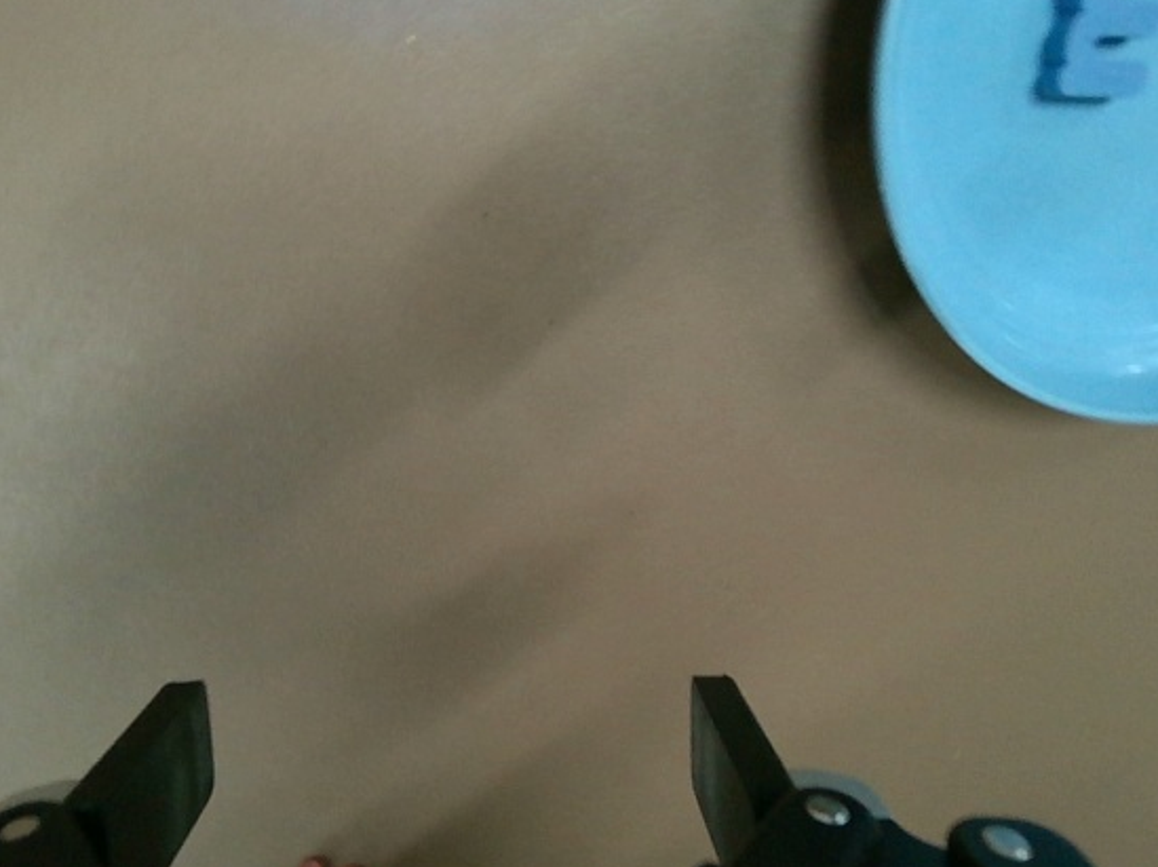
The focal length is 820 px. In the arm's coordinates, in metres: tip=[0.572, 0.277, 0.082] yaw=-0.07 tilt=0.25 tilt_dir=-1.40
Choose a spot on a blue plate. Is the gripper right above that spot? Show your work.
Blue plate: pixel (1030, 43)
Going straight down, the gripper lands at: (449, 493)
Error right in the image ≈ 0.152 m
Error up in the image ≈ 0.123 m
Image right, in the arm's axes = (cos(yaw), sin(yaw)) = (cos(-0.07), sin(-0.07)) = (0.998, -0.070)
Image up, in the arm's axes = (-sin(yaw), cos(yaw)) = (0.070, 0.998)
Move = error right × image right + error up × image up = 0.152 × (0.998, -0.070) + 0.123 × (0.070, 0.998) = (0.160, 0.112) m
Target = tip + move = (0.572, 0.277) + (0.160, 0.112) = (0.732, 0.389) m
Distance to move = √(0.160² + 0.112²) = 0.195 m
Lined up (within 0.02 m)? 0.195 ≥ 0.02, so no
